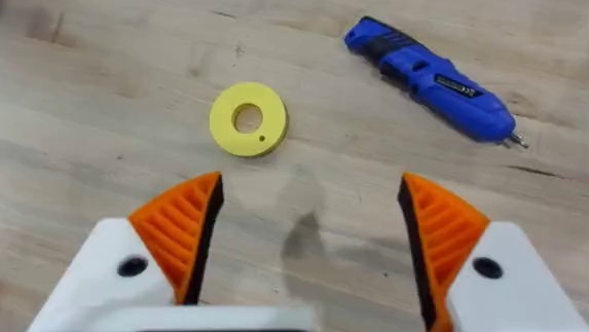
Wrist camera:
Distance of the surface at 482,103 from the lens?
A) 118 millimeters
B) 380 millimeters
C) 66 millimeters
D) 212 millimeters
B)

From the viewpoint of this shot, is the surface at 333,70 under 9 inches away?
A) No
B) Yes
A)

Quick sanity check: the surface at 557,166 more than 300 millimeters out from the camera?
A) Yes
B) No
A)

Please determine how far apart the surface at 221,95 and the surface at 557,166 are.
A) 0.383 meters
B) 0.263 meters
A)

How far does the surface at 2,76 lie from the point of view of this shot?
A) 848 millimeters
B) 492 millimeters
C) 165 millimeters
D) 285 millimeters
B)

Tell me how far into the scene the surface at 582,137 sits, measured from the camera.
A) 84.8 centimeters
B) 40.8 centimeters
B)

